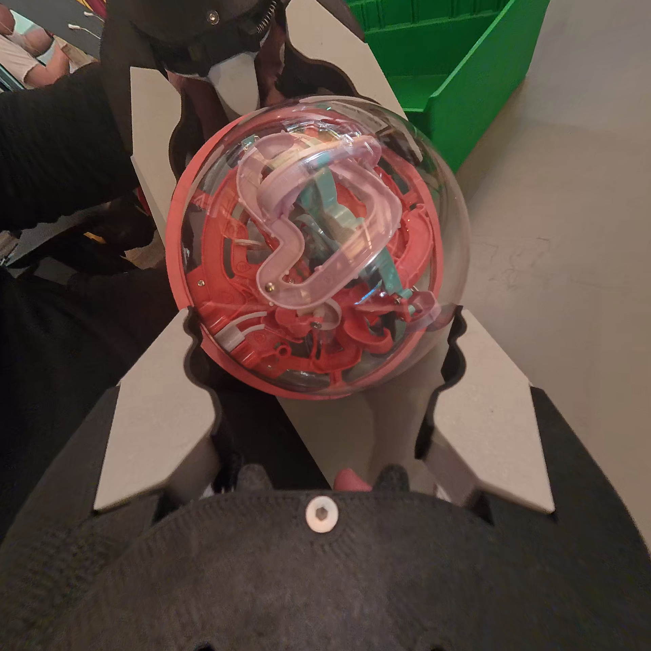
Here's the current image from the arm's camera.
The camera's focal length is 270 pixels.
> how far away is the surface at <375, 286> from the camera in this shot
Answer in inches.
Approximately 4.4 inches.
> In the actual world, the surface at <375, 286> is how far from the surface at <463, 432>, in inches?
Approximately 2.4 inches.
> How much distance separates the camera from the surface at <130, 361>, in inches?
Approximately 12.3 inches.
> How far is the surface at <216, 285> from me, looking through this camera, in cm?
Approximately 12.5 centimeters.
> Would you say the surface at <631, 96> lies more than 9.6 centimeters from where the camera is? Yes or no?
Yes.
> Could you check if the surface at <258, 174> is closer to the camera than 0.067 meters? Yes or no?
No.
